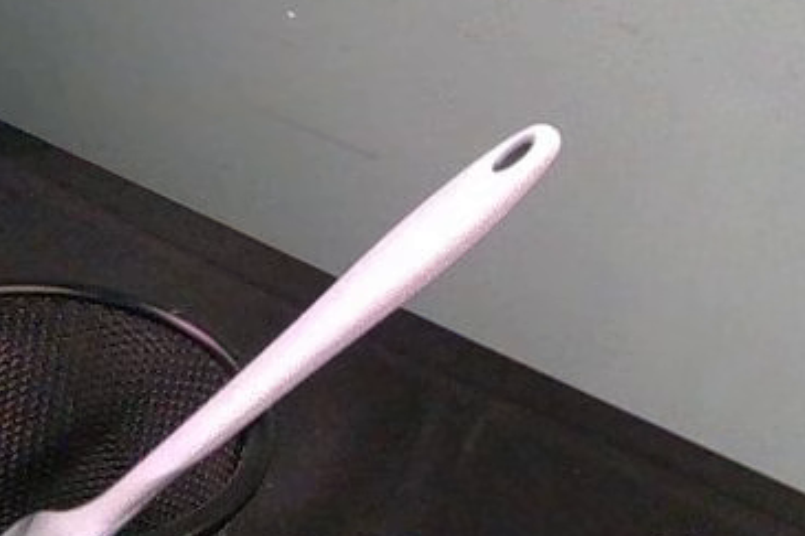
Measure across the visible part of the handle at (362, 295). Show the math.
Real size ≈ 13.4 cm
Opposite edges: (98, 516), (557, 133)
Apparent size = √((557 - 98)² + (516 - 133)²) = 598 px
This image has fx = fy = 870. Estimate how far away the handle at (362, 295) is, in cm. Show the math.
Depth = focal length × real size / apparent size = 870 × 13.4 / 598 = 19.5 cm
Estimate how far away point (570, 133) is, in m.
0.703
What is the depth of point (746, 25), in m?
0.635
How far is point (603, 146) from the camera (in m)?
0.699
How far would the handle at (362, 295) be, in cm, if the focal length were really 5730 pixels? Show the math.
Depth = focal length × real size / apparent size = 5730 × 13.4 / 598 = 128.4 cm
